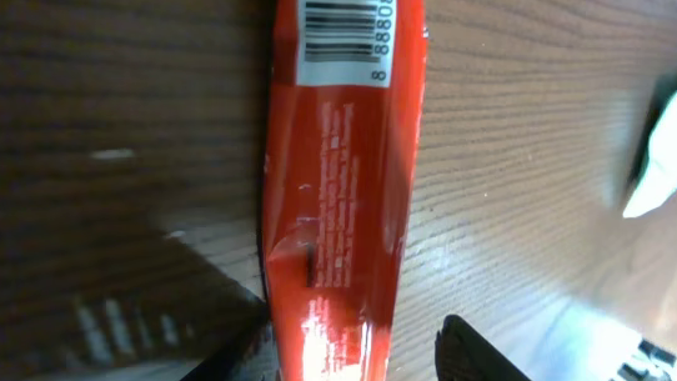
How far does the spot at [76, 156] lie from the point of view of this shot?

59mm

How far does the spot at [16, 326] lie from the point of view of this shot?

62mm

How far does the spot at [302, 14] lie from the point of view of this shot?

65mm

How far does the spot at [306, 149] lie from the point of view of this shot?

70mm

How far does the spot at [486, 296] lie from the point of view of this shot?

174mm

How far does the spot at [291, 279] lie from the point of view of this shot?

76mm

